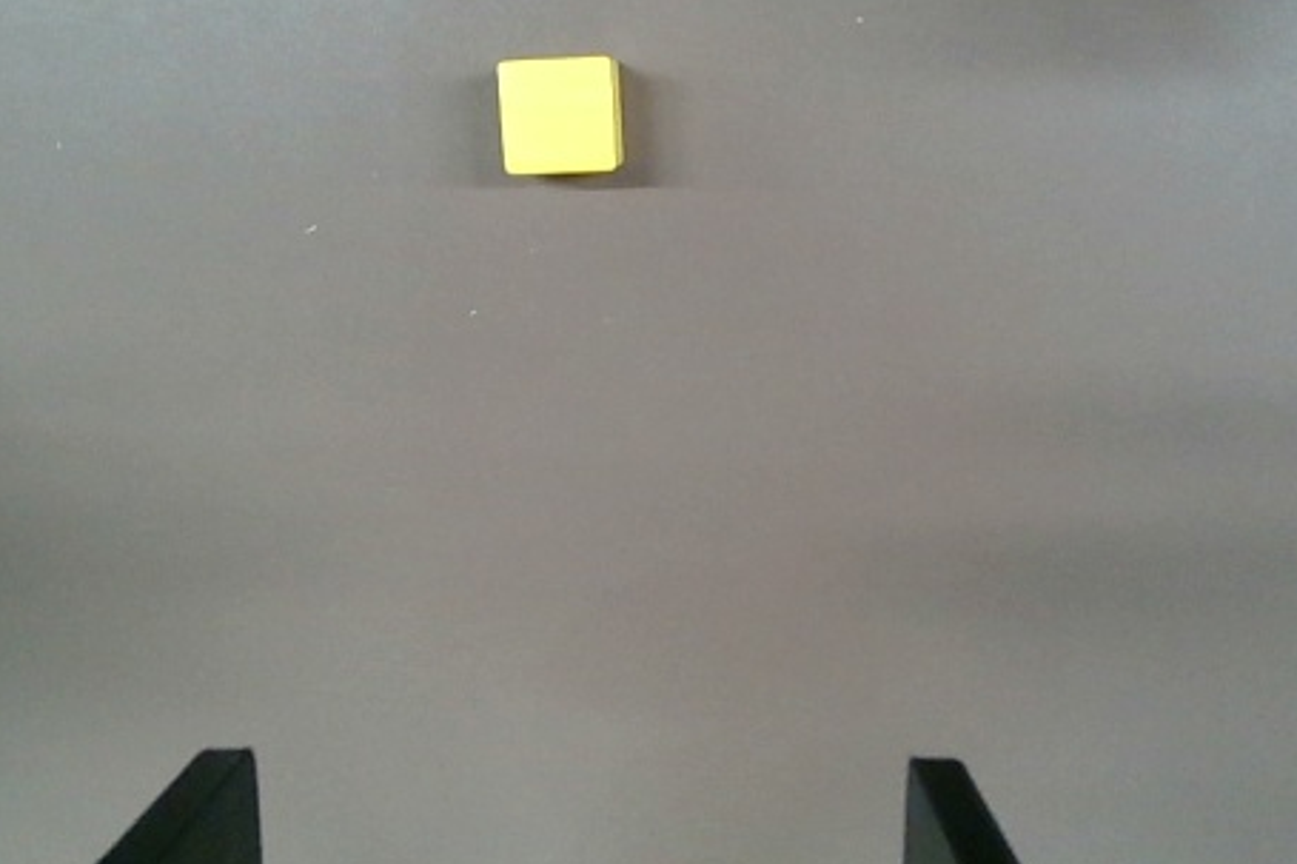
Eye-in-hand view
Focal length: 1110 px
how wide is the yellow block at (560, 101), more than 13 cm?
nope

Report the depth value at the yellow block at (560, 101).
I'd say 47.9 cm.

